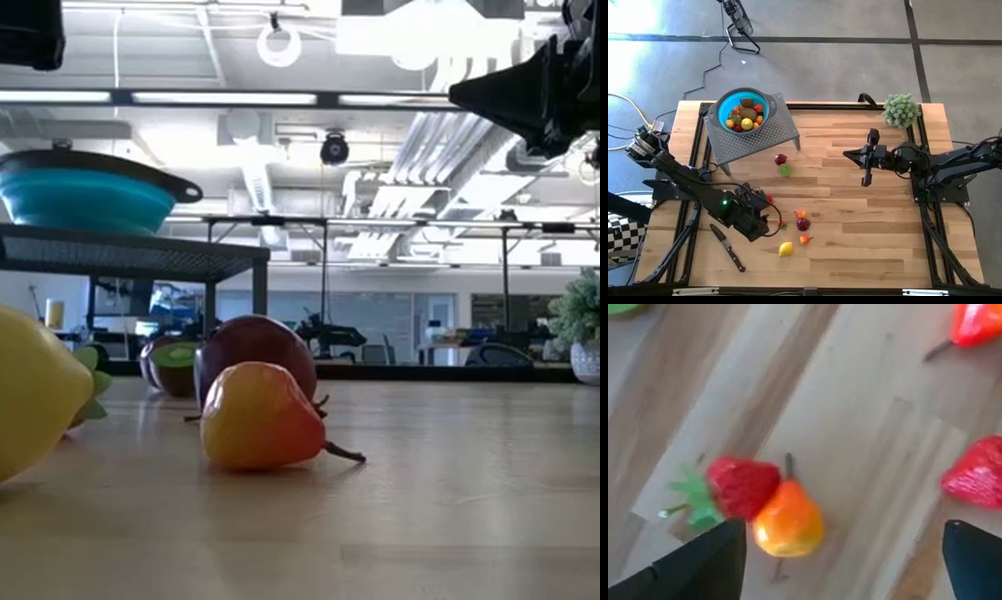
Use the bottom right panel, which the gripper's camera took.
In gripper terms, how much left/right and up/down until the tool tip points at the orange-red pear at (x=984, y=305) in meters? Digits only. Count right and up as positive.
0.071, 0.067

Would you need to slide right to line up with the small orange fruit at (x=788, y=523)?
no

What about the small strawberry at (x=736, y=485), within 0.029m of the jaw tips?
no

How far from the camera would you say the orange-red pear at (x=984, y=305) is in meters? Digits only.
0.175

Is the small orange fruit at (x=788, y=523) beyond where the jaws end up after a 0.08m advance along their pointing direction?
no

